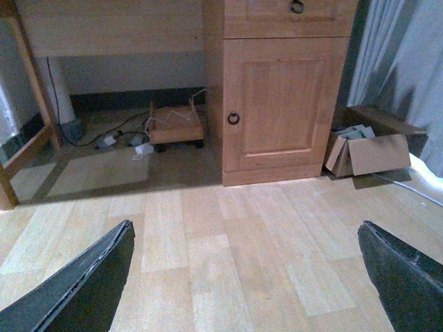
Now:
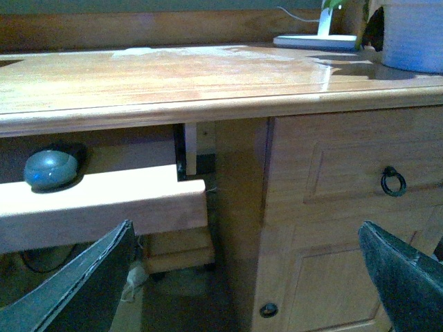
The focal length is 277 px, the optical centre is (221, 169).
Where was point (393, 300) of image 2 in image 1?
on the gripper
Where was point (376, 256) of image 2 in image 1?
on the gripper
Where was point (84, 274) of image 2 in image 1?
on the gripper
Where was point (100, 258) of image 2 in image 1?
on the gripper
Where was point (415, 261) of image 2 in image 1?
on the gripper
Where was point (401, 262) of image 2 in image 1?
on the gripper
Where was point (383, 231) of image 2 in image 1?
on the gripper
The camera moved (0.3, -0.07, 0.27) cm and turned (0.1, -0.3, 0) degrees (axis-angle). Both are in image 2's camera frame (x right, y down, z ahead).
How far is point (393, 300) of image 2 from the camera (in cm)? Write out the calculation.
Match in image 1: it moves with the camera, so can't triangulate
Depth by eye ≈ 8.4 cm
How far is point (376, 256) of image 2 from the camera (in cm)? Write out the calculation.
Match in image 1: it moves with the camera, so can't triangulate
Depth by eye ≈ 9.1 cm
